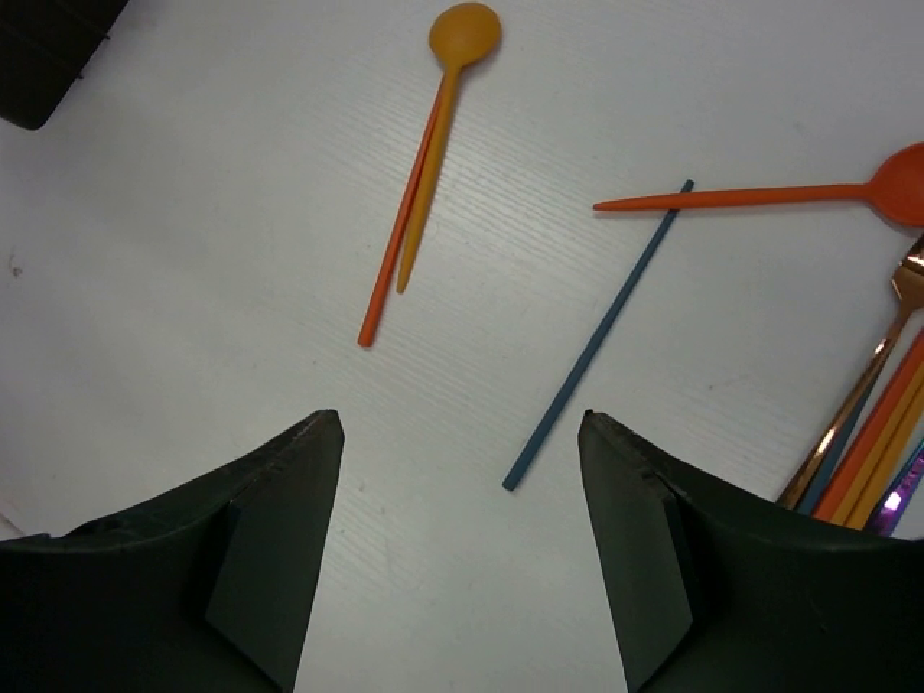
Operator: Looking from the camera, should the label 'the orange spoon near column 892, row 191 is on the right of the orange utensil near column 377, row 302' be rejected?
Robot: no
Operator: If the arm swaps the places of the orange spoon near column 892, row 191 and the orange utensil near column 377, row 302, which way does the orange utensil near column 377, row 302 travel in the image, left or right?
Robot: right
